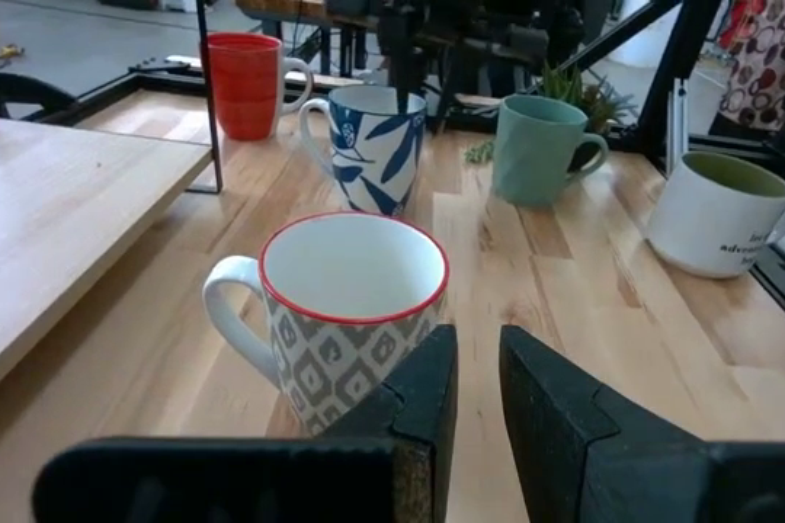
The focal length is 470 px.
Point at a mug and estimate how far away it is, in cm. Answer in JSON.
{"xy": [348, 273], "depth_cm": 24.6}
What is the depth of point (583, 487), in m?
0.062
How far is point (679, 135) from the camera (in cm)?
62.6
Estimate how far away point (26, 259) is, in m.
0.269
